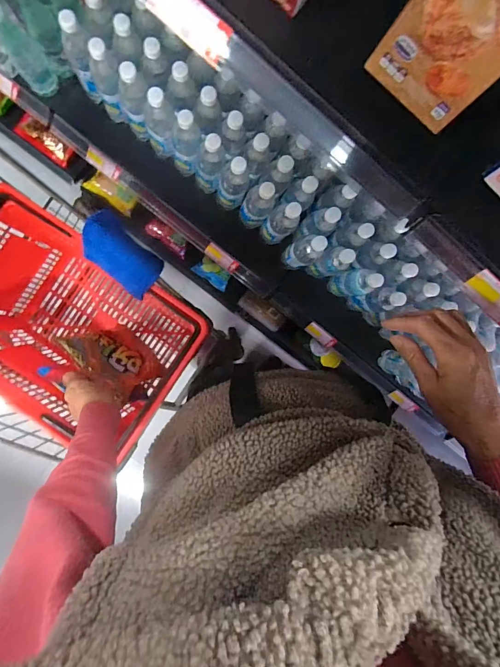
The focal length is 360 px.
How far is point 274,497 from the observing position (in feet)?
0.678

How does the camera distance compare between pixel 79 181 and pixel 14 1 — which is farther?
pixel 79 181

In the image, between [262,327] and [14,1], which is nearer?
[14,1]

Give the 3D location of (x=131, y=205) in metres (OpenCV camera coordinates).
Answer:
(-0.372, -0.404, 1.136)

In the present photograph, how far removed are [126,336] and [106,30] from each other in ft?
1.943

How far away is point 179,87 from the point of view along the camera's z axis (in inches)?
28.54

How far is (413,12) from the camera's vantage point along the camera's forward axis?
1.061ft

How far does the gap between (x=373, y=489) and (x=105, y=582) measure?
17.6cm

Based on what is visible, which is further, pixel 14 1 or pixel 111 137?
pixel 111 137

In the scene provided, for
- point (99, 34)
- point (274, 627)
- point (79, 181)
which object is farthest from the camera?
point (79, 181)

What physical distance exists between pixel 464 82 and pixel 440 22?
5.6 centimetres

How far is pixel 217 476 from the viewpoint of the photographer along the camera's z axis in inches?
10.32

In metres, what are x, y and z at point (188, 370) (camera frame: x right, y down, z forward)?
(-0.197, 0.118, 1.166)

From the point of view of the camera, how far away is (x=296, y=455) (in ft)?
0.916

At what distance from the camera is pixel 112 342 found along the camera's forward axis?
70.8 centimetres

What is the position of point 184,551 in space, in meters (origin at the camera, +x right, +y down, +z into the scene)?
(-0.031, 0.104, 0.172)

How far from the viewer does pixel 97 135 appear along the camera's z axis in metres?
0.904

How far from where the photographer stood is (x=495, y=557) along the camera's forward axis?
21.6 cm

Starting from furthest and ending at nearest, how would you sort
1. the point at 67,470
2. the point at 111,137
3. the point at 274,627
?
the point at 111,137
the point at 67,470
the point at 274,627

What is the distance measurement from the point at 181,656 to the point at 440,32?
1.540 feet

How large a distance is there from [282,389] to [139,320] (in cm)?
56.3

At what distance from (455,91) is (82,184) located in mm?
1092

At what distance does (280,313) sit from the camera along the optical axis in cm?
118.7
